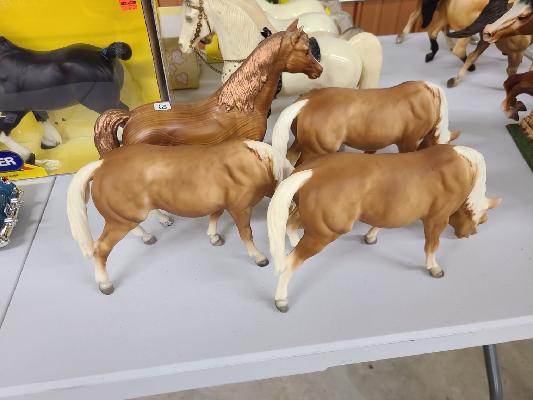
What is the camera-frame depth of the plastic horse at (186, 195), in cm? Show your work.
Opposite edges: (67, 208), (293, 168)
True size across the line of sight ~ 24.5 cm
Size in pixels = sqrt((293 - 67)**2 + (208 - 168)**2) = 230 px
Focal length ~ 400 px
Distance = focal length * true size / size in pixels = 400 * 24.5 / 230 = 42.6 cm
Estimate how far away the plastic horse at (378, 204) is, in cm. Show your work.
Opposite edges: (269, 249), (500, 198)
True size across the line of sight ~ 24.1 cm
Size in pixels = sqrt((500 - 269)**2 + (249 - 198)**2) = 237 px
Distance = focal length * true size / size in pixels = 400 * 24.1 / 237 = 40.7 cm
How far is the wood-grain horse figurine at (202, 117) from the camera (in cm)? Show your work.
Opposite edges: (99, 154), (311, 52)
True size across the line of sight ~ 27.8 cm
Size in pixels = sqrt((311 - 99)**2 + (154 - 52)**2) = 235 px
Distance = focal length * true size / size in pixels = 400 * 27.8 / 235 = 47.3 cm
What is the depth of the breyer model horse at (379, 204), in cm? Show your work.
Opposite edges: (270, 249), (500, 199)
True size across the line of sight ~ 24.0 cm
Size in pixels = sqrt((500 - 270)**2 + (249 - 199)**2) = 235 px
Distance = focal length * true size / size in pixels = 400 * 24.0 / 235 = 40.9 cm
